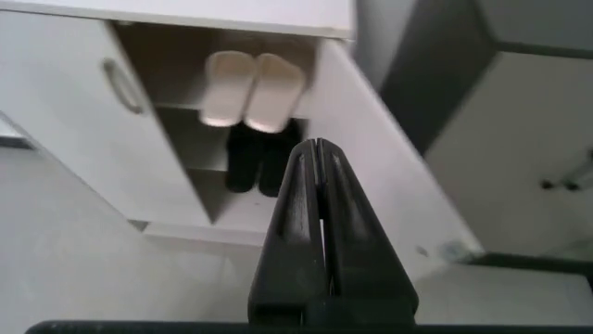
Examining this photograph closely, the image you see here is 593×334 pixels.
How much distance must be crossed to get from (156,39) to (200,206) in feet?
1.40

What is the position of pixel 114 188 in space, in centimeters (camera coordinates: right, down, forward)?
(-47.1, 6.1, 79.1)

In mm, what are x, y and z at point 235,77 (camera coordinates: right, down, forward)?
(-115, -174, 598)

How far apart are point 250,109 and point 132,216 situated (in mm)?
631

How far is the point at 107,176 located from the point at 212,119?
377 millimetres

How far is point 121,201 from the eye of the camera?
2.800ft

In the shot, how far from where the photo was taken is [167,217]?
35.98 inches

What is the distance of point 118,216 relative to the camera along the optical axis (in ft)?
3.44

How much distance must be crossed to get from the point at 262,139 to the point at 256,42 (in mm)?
238

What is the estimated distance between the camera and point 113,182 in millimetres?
760

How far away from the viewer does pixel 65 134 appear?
597 mm

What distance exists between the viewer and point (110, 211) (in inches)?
41.03

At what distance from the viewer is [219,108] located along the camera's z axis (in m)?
0.57

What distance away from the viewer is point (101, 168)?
0.70 m

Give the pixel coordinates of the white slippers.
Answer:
(250, 88)
